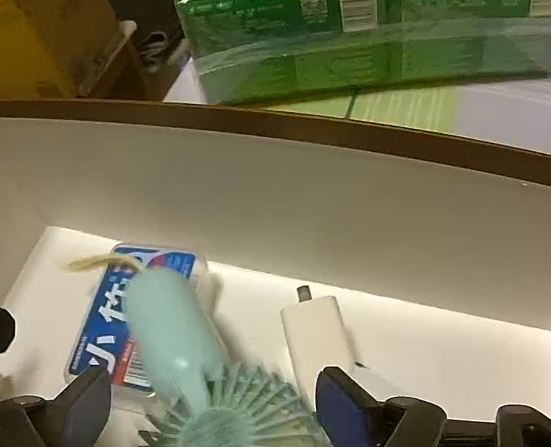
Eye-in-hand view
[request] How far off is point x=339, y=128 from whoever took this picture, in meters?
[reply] 0.190 m
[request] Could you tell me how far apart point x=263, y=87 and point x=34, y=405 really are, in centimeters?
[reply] 29.3 cm
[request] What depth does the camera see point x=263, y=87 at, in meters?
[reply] 0.351 m
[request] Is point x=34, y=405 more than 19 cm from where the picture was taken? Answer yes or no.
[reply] No
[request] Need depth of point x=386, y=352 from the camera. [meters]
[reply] 0.251 m
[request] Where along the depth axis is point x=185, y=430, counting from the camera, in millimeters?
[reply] 180 mm
